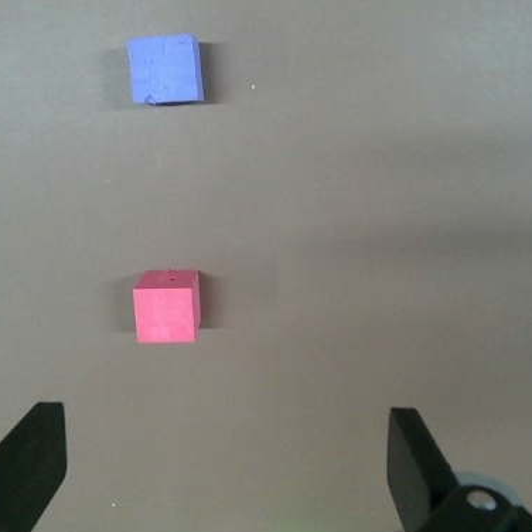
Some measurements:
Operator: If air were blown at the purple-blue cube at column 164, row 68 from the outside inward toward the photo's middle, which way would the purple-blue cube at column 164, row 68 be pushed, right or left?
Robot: right
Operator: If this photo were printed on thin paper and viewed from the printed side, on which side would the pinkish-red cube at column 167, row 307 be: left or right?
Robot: left
